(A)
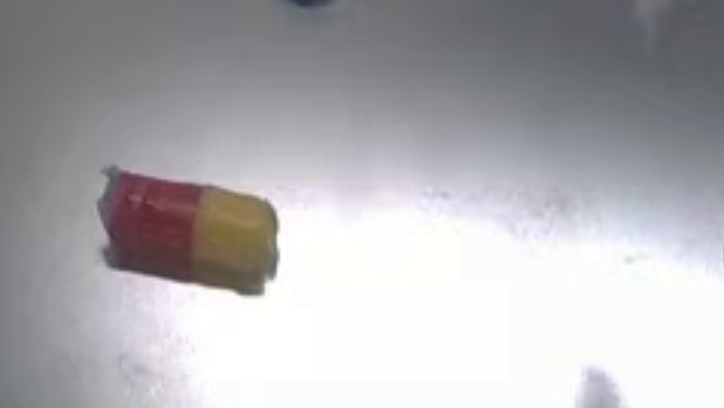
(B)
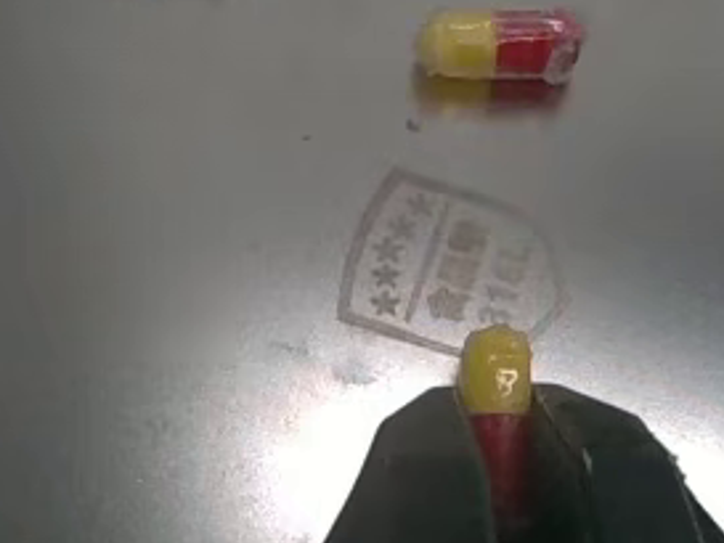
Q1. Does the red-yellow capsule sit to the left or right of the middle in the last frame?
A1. right

